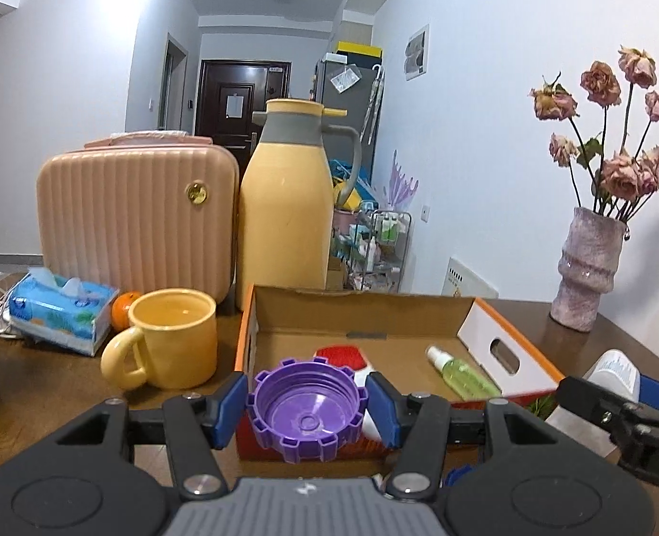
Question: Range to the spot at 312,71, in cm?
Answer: ~417.2 centimeters

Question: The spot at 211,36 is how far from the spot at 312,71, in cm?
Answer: ~143.2 centimeters

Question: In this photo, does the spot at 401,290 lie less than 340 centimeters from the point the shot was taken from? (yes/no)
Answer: Yes

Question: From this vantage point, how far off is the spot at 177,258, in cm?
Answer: ~45.4 centimeters

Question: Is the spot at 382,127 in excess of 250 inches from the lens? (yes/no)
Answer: No

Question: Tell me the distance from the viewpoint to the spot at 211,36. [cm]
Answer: ~379.0 centimeters

